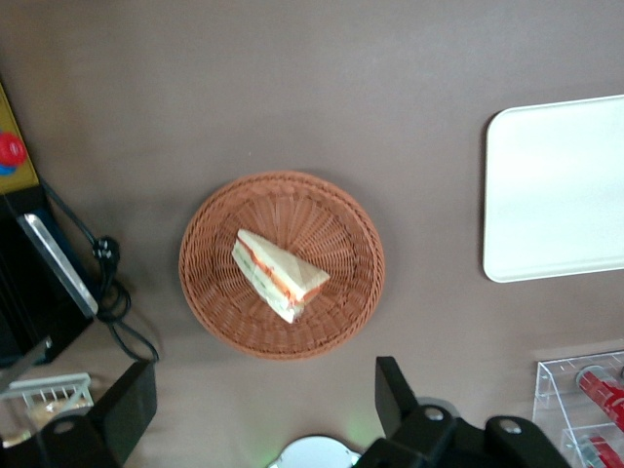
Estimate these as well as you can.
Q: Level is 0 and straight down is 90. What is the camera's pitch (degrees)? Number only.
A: 72
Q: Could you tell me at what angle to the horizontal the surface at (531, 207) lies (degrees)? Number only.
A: 1
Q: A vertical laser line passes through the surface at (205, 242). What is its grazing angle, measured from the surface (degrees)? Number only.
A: 33
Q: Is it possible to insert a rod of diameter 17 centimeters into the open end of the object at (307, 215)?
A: Yes.
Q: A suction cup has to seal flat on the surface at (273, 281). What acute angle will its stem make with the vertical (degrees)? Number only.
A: 44
